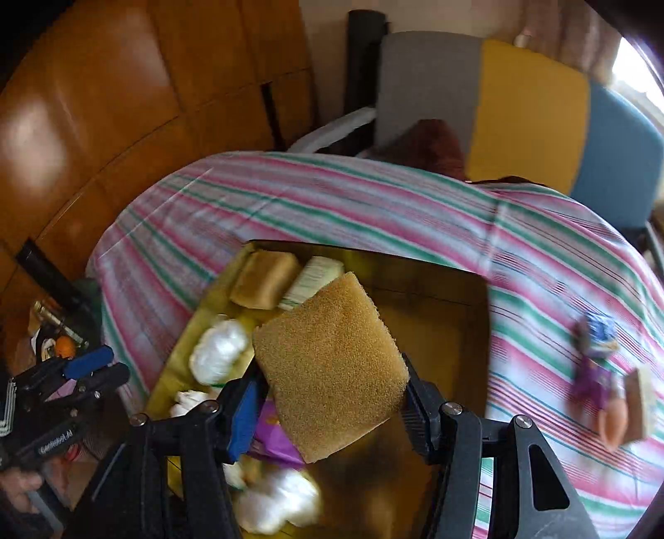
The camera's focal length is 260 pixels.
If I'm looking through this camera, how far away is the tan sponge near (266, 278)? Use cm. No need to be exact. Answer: 26 centimeters
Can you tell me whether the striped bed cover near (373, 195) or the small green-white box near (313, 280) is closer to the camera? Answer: The small green-white box
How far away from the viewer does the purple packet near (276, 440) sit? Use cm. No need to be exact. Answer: 17 centimeters
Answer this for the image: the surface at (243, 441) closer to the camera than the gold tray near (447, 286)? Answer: Yes
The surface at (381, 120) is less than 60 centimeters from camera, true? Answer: No
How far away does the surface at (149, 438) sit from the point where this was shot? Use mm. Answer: 55 millimeters
